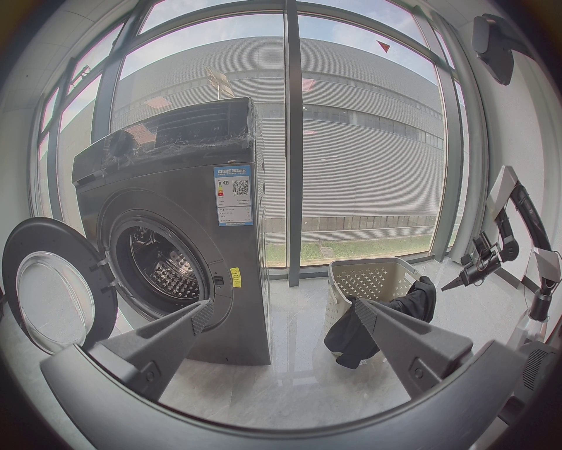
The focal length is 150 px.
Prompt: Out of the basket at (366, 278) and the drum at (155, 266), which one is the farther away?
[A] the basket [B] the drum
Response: [A] the basket

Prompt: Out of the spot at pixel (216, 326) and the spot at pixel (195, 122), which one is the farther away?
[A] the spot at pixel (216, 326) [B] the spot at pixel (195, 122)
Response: [A] the spot at pixel (216, 326)

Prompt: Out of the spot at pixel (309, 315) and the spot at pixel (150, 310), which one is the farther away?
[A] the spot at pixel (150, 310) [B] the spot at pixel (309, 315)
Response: [B] the spot at pixel (309, 315)

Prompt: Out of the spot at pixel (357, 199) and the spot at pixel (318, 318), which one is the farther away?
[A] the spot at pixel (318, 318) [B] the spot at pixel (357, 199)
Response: [B] the spot at pixel (357, 199)

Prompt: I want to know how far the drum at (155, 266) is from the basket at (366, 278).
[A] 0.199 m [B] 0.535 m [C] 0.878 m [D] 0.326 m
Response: [C] 0.878 m

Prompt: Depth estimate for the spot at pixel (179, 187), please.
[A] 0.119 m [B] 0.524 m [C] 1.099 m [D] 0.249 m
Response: [D] 0.249 m

